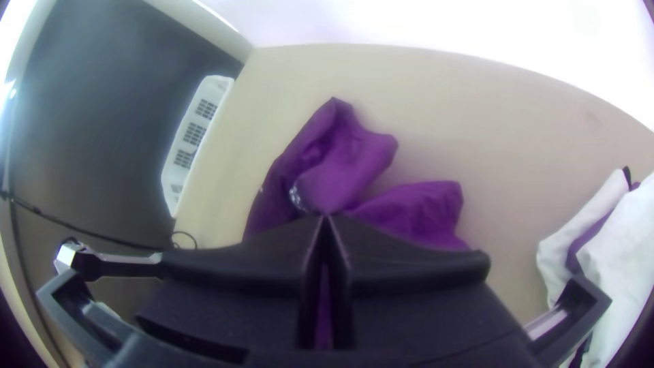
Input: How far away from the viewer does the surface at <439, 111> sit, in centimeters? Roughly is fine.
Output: The camera is 31 centimeters from the surface at <439, 111>.
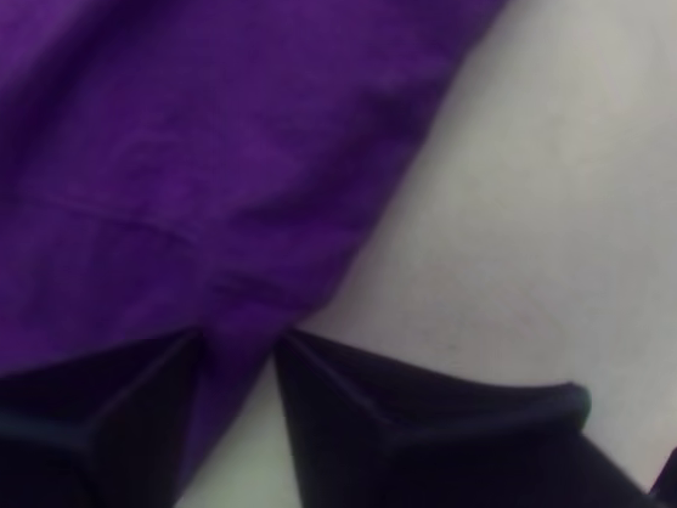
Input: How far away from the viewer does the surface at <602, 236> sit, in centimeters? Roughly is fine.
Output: The camera is 11 centimeters from the surface at <602, 236>.
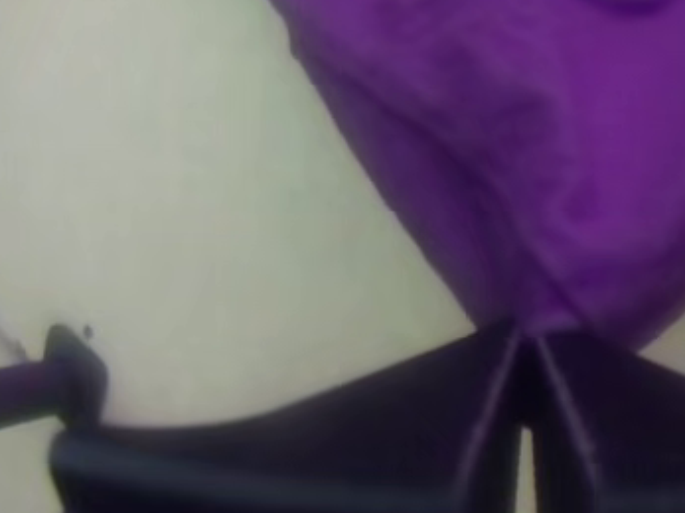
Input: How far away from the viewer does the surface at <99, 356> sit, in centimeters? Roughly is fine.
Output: The camera is 33 centimeters from the surface at <99, 356>.
